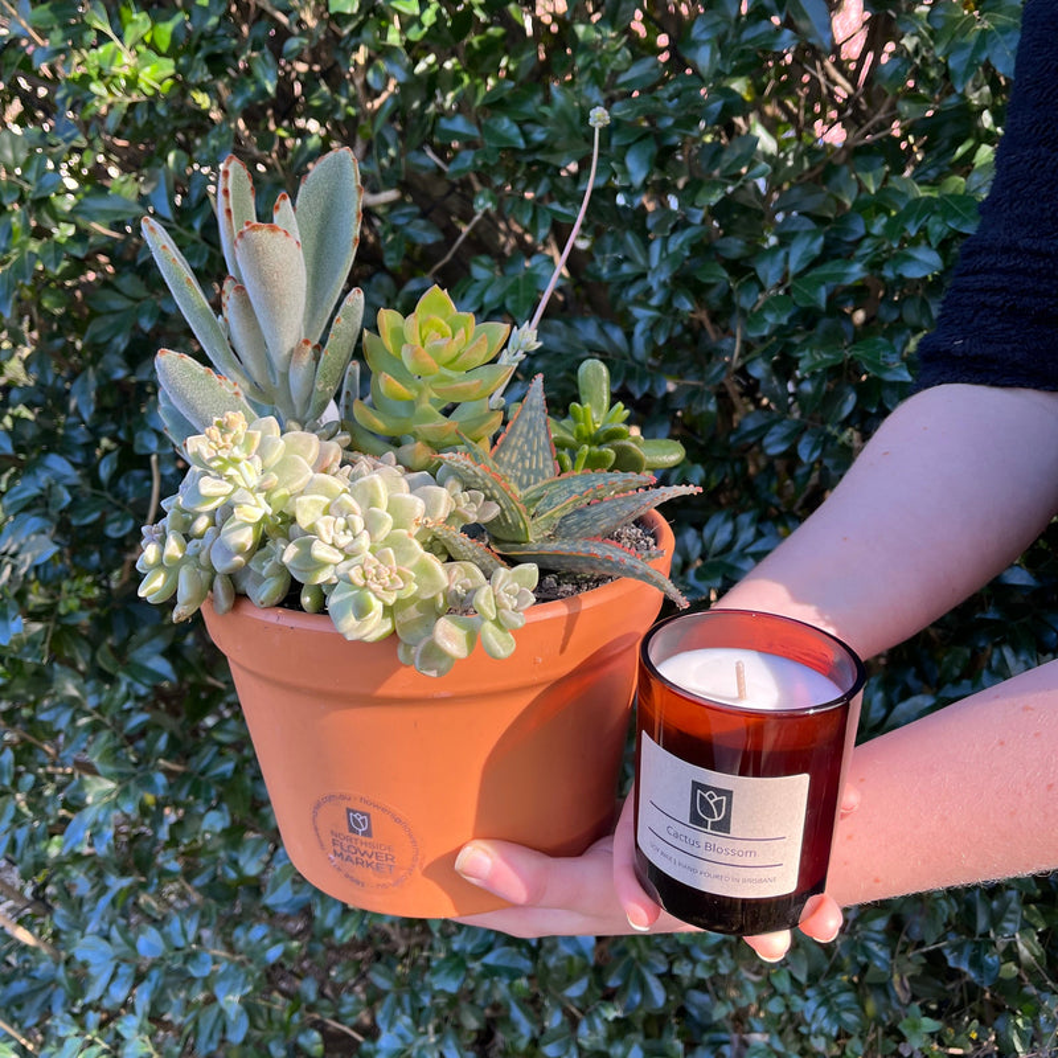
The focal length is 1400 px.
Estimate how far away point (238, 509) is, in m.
0.49
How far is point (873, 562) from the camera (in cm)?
61.2
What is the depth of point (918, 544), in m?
0.62
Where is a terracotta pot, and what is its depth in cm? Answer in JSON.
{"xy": [438, 742], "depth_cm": 53.8}
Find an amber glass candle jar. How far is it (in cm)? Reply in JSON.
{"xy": [741, 766], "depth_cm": 48.2}
